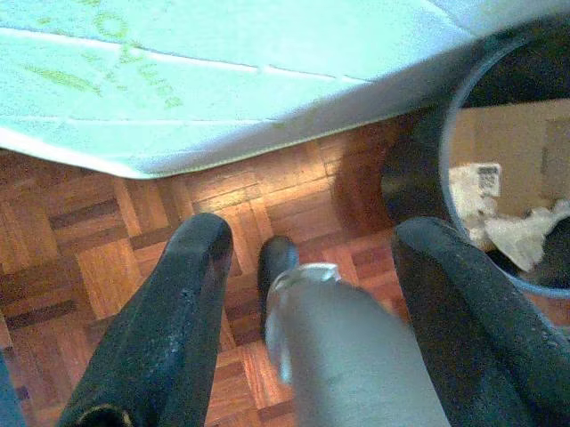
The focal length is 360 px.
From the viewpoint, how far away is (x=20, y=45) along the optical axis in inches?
6.11

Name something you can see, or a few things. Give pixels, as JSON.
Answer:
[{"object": "bin", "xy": [450, 134]}]

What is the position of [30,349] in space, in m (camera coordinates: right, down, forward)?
(-0.449, 0.239, 0.630)

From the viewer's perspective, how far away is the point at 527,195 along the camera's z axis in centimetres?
45.0

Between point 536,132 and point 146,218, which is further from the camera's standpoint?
point 146,218

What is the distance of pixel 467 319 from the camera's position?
66mm

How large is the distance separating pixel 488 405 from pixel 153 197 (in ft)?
2.044

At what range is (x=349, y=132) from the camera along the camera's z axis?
62.3 centimetres

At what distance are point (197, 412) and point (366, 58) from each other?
25.2 centimetres

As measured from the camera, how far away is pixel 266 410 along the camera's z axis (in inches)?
25.71

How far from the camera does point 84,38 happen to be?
15.8 cm

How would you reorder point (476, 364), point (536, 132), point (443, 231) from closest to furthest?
point (476, 364)
point (443, 231)
point (536, 132)

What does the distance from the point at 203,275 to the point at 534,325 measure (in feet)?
0.196

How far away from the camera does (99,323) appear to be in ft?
2.062

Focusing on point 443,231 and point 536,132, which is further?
point 536,132

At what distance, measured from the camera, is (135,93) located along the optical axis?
0.221 metres

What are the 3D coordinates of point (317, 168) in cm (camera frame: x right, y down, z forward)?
(5.1, -7.7, 63.4)

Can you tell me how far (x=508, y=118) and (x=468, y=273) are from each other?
45.6 cm
